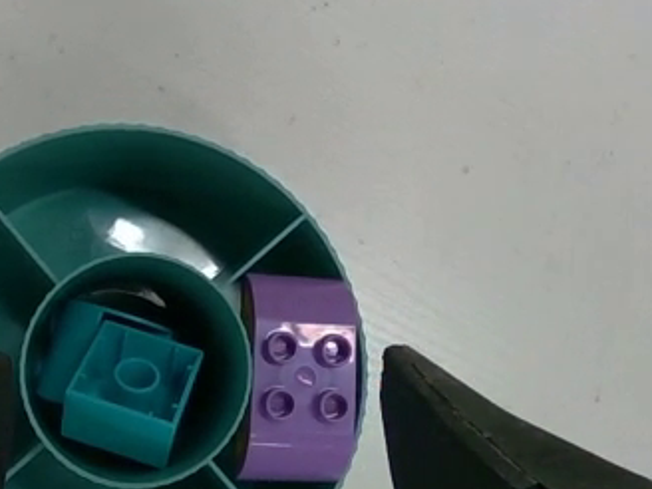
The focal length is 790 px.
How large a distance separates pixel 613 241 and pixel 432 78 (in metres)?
0.12

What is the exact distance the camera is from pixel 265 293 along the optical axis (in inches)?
9.21

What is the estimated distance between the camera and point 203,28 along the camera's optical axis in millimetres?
350

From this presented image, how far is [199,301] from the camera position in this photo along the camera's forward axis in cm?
22.4

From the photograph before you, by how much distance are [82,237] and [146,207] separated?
0.03 meters

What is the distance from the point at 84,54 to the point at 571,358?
10.32 inches

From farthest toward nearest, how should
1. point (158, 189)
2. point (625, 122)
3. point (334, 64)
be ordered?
point (625, 122) > point (334, 64) > point (158, 189)

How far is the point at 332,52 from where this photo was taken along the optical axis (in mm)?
369

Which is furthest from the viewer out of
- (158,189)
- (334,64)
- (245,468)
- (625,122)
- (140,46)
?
(625,122)

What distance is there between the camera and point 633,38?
16.84 inches

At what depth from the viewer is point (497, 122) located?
1.287 ft

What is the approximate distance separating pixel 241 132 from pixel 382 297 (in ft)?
0.32

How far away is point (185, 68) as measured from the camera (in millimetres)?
344

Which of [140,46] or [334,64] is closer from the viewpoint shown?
[140,46]

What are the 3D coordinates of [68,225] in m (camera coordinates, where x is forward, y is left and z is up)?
(0.294, 0.099, 0.007)

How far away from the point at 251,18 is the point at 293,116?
49 mm

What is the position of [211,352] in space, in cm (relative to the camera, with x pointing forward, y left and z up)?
(23.3, 3.4, -3.2)

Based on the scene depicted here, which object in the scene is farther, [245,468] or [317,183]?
[317,183]

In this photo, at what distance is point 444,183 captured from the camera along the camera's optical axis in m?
0.38

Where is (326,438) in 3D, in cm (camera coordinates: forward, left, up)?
(22.7, 0.0, -5.6)

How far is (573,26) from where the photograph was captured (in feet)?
1.37

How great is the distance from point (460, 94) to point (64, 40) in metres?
0.19

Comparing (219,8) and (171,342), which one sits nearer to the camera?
(171,342)
